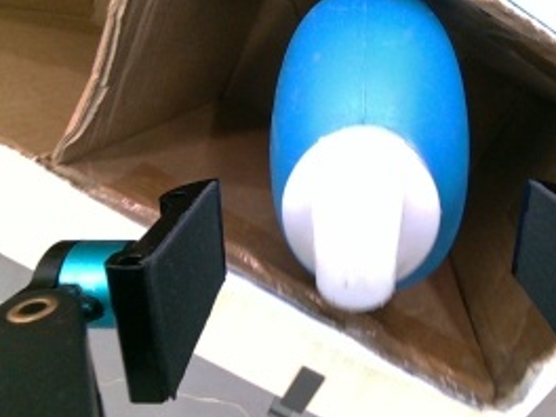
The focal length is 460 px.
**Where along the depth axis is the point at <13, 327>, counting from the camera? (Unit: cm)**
6.7 cm

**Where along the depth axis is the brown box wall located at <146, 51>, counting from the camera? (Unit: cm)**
15.5 cm

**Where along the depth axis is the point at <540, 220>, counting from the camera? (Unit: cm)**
9.1 cm

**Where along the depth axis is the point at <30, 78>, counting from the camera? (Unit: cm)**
18.9 cm

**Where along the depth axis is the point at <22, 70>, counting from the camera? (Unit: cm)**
19.2 cm

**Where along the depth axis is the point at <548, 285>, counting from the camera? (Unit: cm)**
8.9 cm

